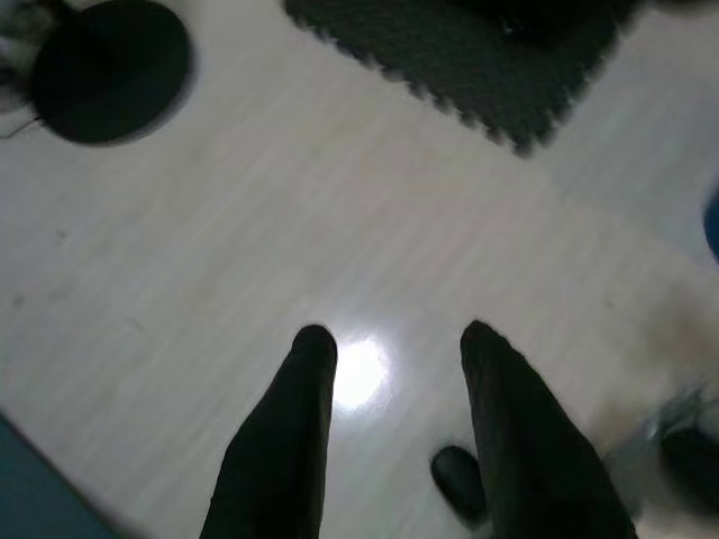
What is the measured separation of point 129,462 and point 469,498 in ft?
1.673

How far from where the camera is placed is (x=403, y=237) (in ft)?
2.434

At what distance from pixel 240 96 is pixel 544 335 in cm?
68.5

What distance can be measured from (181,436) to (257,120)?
56.0cm

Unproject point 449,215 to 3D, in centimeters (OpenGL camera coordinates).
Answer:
(14.2, 8.9, -74.1)

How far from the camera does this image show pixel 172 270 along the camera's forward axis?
31.02 inches

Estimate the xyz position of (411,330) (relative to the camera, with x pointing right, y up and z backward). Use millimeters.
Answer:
(75, -93, -698)

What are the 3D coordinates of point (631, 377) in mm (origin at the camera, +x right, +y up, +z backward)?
(379, -152, -634)

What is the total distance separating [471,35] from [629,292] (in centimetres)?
52.3

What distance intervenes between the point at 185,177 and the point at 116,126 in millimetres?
184

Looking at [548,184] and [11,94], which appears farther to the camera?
[11,94]

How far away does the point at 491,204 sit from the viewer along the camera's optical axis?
2.417 ft

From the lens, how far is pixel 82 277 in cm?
81.1

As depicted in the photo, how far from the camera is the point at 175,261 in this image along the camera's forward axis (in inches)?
31.18

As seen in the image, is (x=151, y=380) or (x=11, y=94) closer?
(x=151, y=380)

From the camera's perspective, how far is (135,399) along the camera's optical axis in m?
0.726

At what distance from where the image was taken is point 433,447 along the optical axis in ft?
2.116

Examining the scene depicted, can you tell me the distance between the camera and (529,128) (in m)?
0.758

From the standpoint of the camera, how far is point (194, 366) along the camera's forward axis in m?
0.725

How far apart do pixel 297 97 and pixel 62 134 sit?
45.8cm
